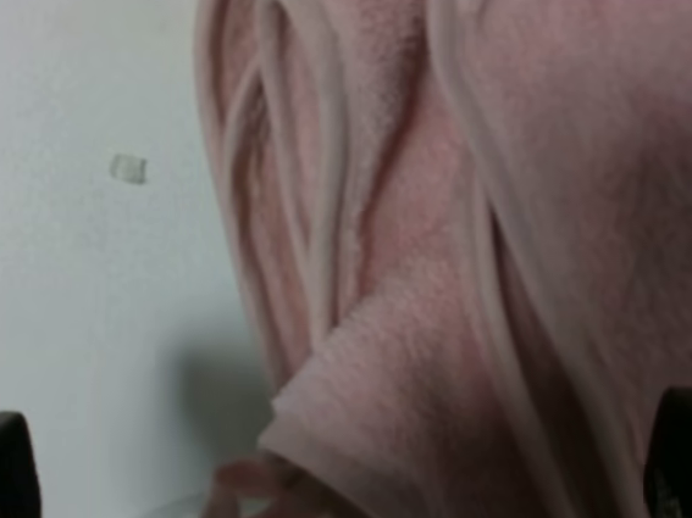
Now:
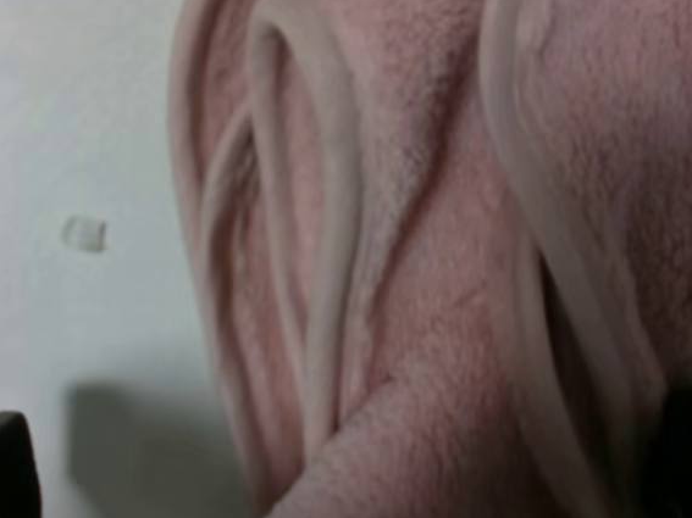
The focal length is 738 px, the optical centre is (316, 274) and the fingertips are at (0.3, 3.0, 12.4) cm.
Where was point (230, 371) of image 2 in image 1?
[250, 279]
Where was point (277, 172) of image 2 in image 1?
[283, 116]
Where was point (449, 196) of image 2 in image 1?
[421, 134]
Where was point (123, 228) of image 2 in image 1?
[161, 165]
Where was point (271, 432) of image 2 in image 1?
[286, 330]
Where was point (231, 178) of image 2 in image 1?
[246, 120]
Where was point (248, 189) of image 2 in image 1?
[260, 130]
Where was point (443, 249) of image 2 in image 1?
[418, 177]
